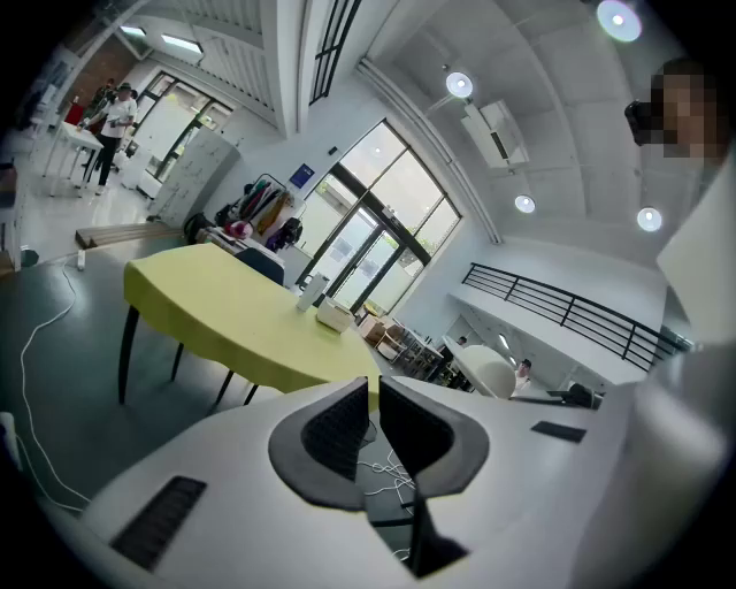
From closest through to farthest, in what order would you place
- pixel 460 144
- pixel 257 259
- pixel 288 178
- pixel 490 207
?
pixel 257 259 < pixel 288 178 < pixel 460 144 < pixel 490 207

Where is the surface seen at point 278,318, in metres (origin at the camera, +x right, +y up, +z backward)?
(-0.412, -0.114, -0.734)

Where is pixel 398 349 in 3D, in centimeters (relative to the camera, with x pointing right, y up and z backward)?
(65.7, -128.7, -384.5)

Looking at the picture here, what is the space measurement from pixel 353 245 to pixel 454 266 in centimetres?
313.2

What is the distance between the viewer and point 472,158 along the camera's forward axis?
3.758m

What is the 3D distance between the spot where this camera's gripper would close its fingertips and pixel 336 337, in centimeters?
92.0

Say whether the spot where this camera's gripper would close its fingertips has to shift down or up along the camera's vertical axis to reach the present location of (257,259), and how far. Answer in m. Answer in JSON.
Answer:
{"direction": "up", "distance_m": 0.274}

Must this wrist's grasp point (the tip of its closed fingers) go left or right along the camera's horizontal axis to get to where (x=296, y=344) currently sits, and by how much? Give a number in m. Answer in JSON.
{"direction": "left", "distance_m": 0.304}

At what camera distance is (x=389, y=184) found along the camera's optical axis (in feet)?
12.858

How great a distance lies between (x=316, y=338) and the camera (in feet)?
2.685

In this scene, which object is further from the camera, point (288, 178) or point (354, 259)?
point (354, 259)

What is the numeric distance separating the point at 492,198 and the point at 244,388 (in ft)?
22.764

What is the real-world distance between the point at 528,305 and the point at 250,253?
17.015 feet

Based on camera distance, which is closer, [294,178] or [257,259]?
[257,259]

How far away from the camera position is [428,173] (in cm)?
412.6

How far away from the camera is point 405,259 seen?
15.481ft

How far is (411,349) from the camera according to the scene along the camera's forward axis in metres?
3.879

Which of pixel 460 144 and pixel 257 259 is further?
pixel 460 144

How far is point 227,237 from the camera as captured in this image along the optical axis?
1.979m

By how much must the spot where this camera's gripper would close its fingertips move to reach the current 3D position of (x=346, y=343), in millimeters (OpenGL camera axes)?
(-146, -250, -907)

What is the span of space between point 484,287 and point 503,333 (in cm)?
177.6

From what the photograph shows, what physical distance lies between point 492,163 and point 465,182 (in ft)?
2.874

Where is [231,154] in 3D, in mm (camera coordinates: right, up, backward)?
(-2447, 2458, -2105)

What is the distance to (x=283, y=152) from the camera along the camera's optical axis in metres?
2.658

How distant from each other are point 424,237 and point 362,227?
6.164 feet

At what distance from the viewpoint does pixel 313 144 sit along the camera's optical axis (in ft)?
9.164

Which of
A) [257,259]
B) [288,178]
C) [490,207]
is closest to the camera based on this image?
[257,259]
